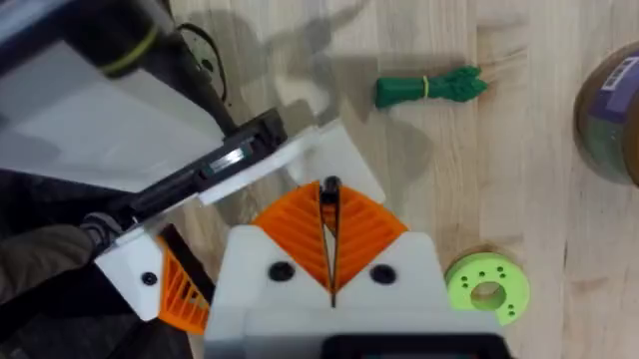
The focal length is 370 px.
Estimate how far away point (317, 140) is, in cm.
19.6
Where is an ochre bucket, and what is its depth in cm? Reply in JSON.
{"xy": [611, 110], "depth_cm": 29.3}
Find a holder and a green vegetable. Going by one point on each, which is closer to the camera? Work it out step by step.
Holder: at (460, 283), depth ≈ 39.2 cm
Green vegetable: at (430, 87), depth ≈ 33.8 cm
Depths: 33.8 < 39.2
Closer to the camera: green vegetable
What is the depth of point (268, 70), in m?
0.365
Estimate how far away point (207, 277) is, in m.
0.253
